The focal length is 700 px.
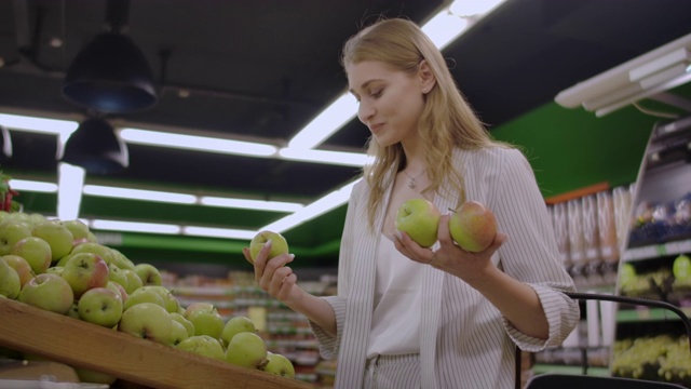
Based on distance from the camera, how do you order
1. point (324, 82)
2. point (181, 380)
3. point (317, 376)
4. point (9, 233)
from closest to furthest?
point (181, 380) → point (9, 233) → point (324, 82) → point (317, 376)

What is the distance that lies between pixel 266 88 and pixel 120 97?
3950mm

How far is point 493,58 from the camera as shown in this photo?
6.99 meters

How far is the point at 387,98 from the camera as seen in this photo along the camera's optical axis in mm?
1754

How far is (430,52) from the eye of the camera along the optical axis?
6.03 feet

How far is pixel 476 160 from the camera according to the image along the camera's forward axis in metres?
1.69

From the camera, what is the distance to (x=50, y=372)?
106 cm

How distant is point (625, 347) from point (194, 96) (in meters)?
6.29

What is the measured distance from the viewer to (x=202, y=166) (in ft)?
37.9

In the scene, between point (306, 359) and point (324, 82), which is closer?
point (324, 82)

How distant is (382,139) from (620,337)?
3242 millimetres

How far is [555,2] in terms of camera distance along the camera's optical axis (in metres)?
5.79

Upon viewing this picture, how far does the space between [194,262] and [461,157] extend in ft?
43.7

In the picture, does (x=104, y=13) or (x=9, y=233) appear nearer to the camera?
(x=9, y=233)

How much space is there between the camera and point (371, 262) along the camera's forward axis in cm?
175

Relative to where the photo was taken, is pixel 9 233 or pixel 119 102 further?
pixel 119 102

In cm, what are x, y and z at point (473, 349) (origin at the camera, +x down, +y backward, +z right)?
(35, -157, 28)

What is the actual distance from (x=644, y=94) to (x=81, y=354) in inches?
157

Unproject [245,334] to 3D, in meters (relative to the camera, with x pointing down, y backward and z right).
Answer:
(0.28, -1.43, -0.20)

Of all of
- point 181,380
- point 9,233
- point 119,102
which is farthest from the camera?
point 119,102

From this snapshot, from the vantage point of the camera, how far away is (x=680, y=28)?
566 cm

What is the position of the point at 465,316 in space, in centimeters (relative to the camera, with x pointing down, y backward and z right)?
(27, -159, 27)

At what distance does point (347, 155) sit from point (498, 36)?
1.98m
